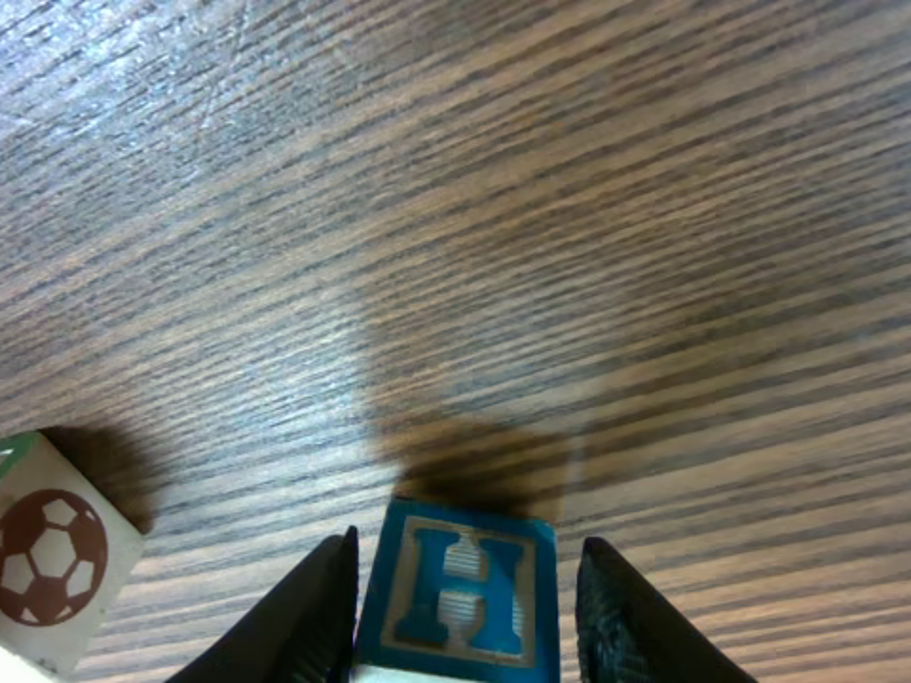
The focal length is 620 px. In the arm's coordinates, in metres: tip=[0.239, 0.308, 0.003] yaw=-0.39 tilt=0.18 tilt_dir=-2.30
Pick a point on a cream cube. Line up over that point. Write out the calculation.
Cream cube: pixel (2, 549)
Spot straight below the gripper: (465, 566)
Offset right in the picture ≈ -0.071 m
Offset up in the picture ≈ 0.003 m
Picture right, in the arm's axes = (cos(yaw), sin(yaw)) = (cos(-0.39), sin(-0.39)) = (0.925, -0.380)
Picture up, in the arm's axes = (-sin(yaw), cos(yaw)) = (0.380, 0.925)
Move = offset right × picture right + offset up × picture up = -0.071 × (0.925, -0.380) + 0.003 × (0.380, 0.925) = (-0.065, 0.030) m
Target = tip + move = (0.239, 0.308) + (-0.065, 0.030) = (0.174, 0.338) m
Distance to move = √((-0.065)² + 0.030²) = 0.072 m
Lined up before the move (within 0.02 m)? 0.072 ≥ 0.02, so no
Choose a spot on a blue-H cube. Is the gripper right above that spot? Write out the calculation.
Blue-H cube: pixel (458, 623)
Spot straight below the gripper: (465, 566)
Offset right in the picture ≈ 0.000 m
Offset up in the picture ≈ 0.003 m
Picture right, in the arm's axes = (cos(yaw), sin(yaw)) = (cos(-0.39), sin(-0.39)) = (0.925, -0.380)
Picture up, in the arm's axes = (-sin(yaw), cos(yaw)) = (0.380, 0.925)
Move = offset right × picture right + offset up × picture up = 0.000 × (0.925, -0.380) + 0.003 × (0.380, 0.925) = (0.001, 0.003) m
Target = tip + move = (0.239, 0.308) + (0.001, 0.003) = (0.240, 0.311) m
Distance to move = √(0.001² + 0.003²) = 0.003 m
Lined up (within 0.02 m)? 0.003 < 0.02, so yes
